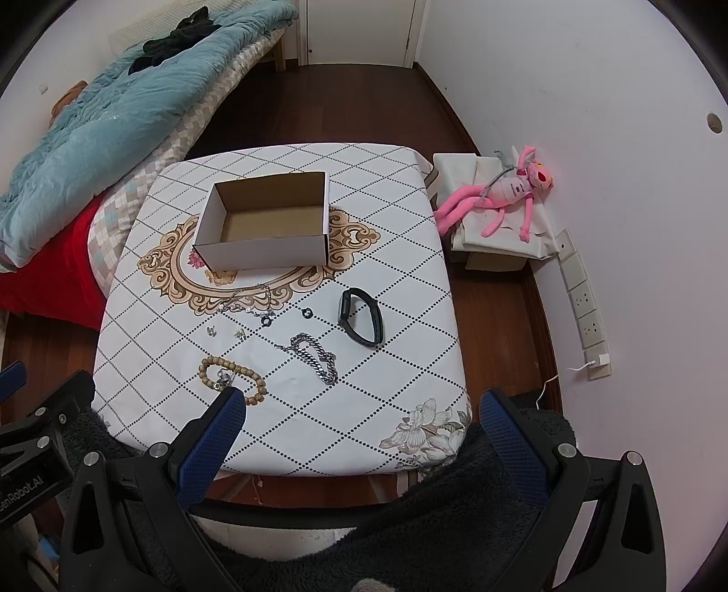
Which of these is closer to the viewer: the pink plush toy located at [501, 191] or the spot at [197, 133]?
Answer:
I'd say the spot at [197, 133].
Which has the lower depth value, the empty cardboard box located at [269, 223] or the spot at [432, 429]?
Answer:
The spot at [432, 429] is nearer.
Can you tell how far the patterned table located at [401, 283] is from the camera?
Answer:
About 38.2 cm.
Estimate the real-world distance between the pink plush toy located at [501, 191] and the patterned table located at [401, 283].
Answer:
Roughly 62.7 cm in a straight line.
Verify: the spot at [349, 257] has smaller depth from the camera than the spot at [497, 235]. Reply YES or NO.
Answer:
YES
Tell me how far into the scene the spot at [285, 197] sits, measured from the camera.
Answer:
Close to 39.8 cm.
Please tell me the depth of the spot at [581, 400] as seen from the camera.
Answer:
59.6 cm, roughly.
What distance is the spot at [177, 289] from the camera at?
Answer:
35.3 cm.
